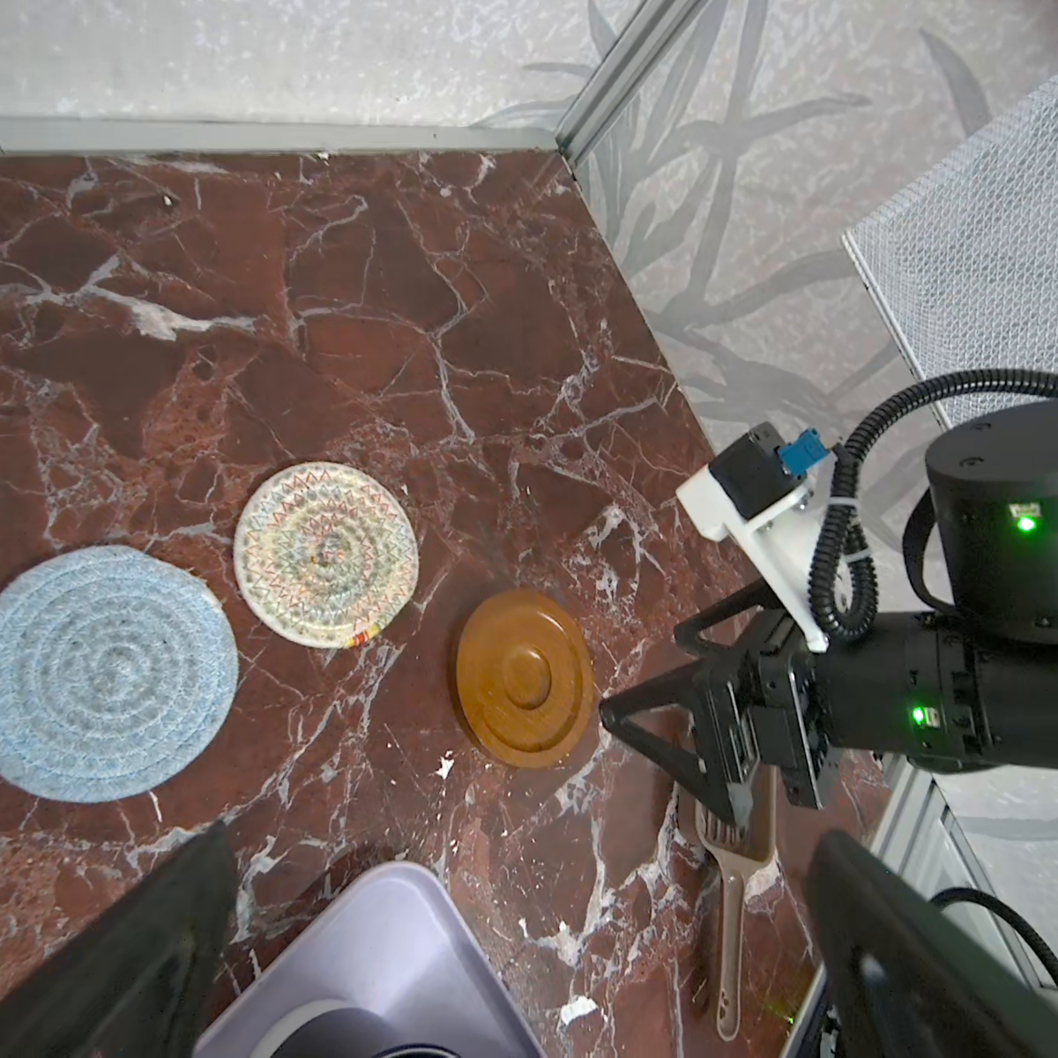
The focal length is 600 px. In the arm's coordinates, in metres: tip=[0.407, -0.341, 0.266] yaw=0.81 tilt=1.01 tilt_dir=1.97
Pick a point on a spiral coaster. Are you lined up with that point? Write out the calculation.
Spiral coaster: at (325, 541)
Going straight down, the gripper lands at: (232, 836)
Offset right in the picture ≈ 0.023 m
Offset up in the picture ≈ 0.146 m
Picture right, in the arm's axes = (cos(yaw), sin(yaw)) = (cos(0.81), sin(0.81)) = (0.689, 0.724)
Picture up, in the arm's axes = (-sin(yaw), cos(yaw)) = (-0.724, 0.689)
Move = offset right × picture right + offset up × picture up = 0.023 × (0.689, 0.724) + 0.146 × (-0.724, 0.689) = (-0.090, 0.117) m
New position = tip + move = (0.407, -0.341) + (-0.090, 0.117) = (0.317, -0.224) m
Distance to move = √((-0.090)² + 0.117²) = 0.148 m
Lined up (within 0.02 m)? 0.148 ≥ 0.02, so no
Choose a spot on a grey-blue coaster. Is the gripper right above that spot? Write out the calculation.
Grey-blue coaster: at (102, 663)
Going straight down, the gripper lands at: (232, 836)
Offset right in the picture ≈ -0.069 m
Offset up in the picture ≈ 0.068 m
Picture right, in the arm's axes = (cos(yaw), sin(yaw)) = (cos(0.81), sin(0.81)) = (0.689, 0.724)
Picture up, in the arm's axes = (-sin(yaw), cos(yaw)) = (-0.724, 0.689)
Move = offset right × picture right + offset up × picture up = -0.069 × (0.689, 0.724) + 0.068 × (-0.724, 0.689) = (-0.097, -0.003) m
New position = tip + move = (0.407, -0.341) + (-0.097, -0.003) = (0.310, -0.344) m
Distance to move = √((-0.097)² + (-0.003)²) = 0.097 m
Lined up (within 0.02 m)? 0.097 ≥ 0.02, so no
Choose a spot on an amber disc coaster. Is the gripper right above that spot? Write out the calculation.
Amber disc coaster: at (525, 666)
Going straight down, the gripper lands at: (232, 836)
Offset right in the picture ≈ 0.166 m
Offset up in the picture ≈ 0.094 m
Picture right, in the arm's axes = (cos(yaw), sin(yaw)) = (cos(0.81), sin(0.81)) = (0.689, 0.724)
Picture up, in the arm's axes = (-sin(yaw), cos(yaw)) = (-0.724, 0.689)
Move = offset right × picture right + offset up × picture up = 0.166 × (0.689, 0.724) + 0.094 × (-0.724, 0.689) = (0.046, 0.185) m
New position = tip + move = (0.407, -0.341) + (0.046, 0.185) = (0.453, -0.156) m
Distance to move = √(0.046² + 0.185²) = 0.191 m
Lined up (within 0.02 m)? 0.191 ≥ 0.02, so no
